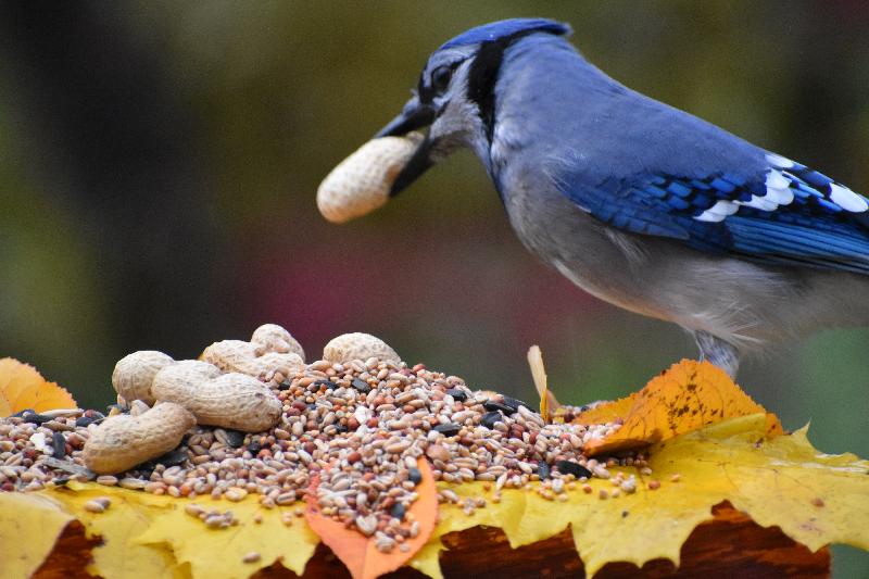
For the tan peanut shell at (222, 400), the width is 1.5cm.
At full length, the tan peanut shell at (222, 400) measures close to 3.7cm.
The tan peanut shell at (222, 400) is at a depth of 51.4cm.
